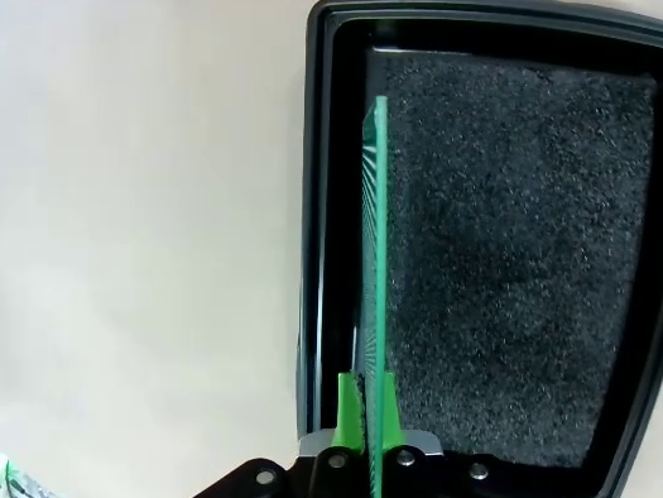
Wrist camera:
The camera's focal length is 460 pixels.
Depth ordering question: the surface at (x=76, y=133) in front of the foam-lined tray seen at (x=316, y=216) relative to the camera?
No.
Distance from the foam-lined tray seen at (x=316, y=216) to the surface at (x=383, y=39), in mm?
Around 69 millimeters.
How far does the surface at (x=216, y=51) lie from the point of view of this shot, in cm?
The depth is 19.0 centimeters.
